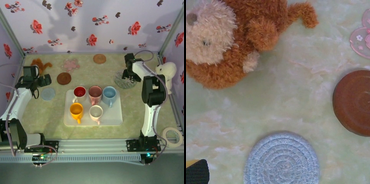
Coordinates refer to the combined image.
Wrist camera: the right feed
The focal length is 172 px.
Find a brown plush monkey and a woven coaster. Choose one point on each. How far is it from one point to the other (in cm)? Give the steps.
Brown plush monkey: at (223, 39), depth ≈ 19.5 cm
Woven coaster: at (281, 170), depth ≈ 23.4 cm
Difference across the image ≈ 17.7 cm
Depth difference = 23.4 - 19.5 = 3.9 cm
Distance = √(difference across the image² + depth difference²) = √(17.7² + 3.9²) = 18.1 cm
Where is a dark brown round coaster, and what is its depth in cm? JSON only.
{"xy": [366, 102], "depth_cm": 27.5}
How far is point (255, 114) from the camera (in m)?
0.26
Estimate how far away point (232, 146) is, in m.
0.24
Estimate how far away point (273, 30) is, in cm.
21.1
